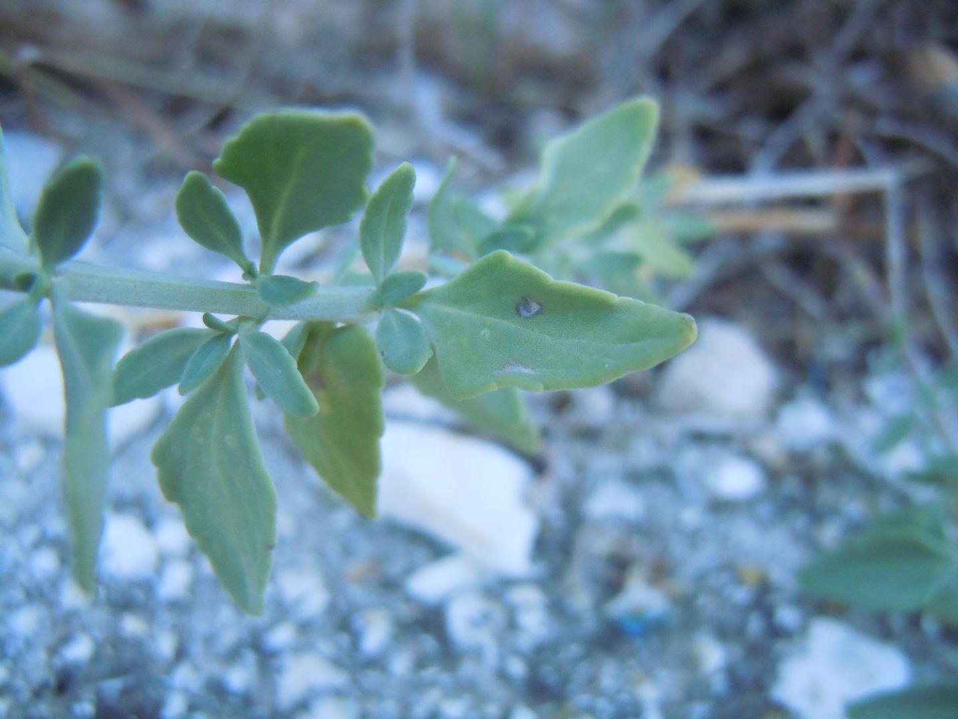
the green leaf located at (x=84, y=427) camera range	11.9 cm.
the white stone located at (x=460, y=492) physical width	1.8 cm.
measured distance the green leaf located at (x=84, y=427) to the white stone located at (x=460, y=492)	8.8 cm.
